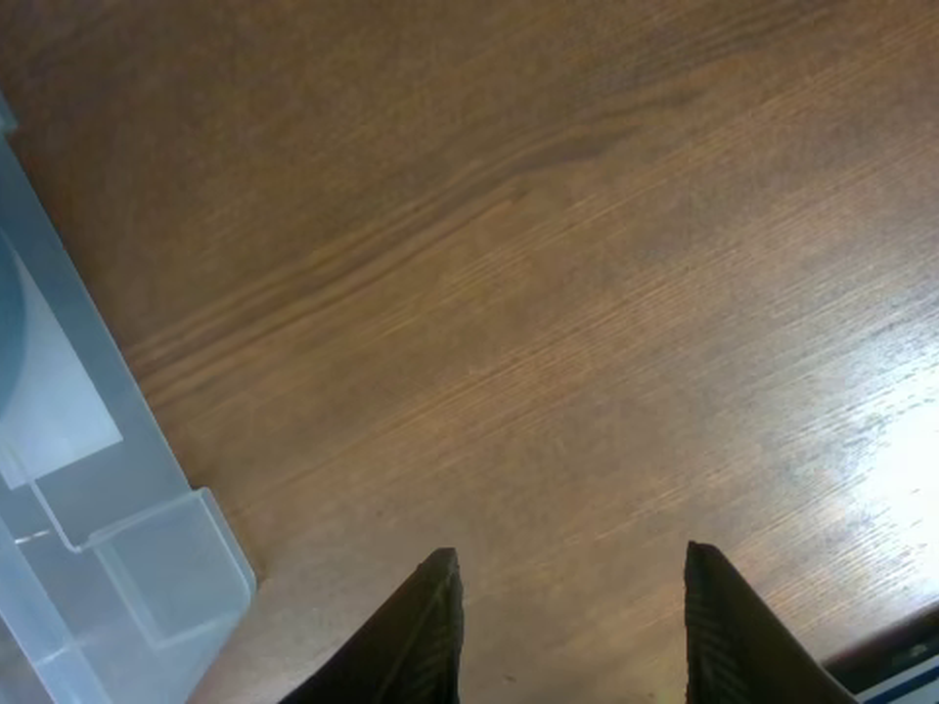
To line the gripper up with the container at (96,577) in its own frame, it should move 259mm left and 191mm down.
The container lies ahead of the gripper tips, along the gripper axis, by 193mm.
